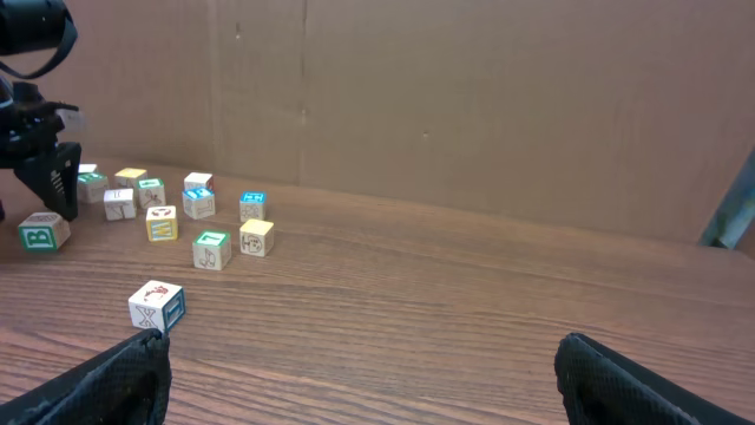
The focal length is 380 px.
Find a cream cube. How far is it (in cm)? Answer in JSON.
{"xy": [119, 198], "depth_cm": 46.7}
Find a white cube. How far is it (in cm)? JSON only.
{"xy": [197, 196], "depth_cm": 49.7}
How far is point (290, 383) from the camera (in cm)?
29.8
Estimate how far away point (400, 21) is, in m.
0.533
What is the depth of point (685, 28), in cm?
50.5
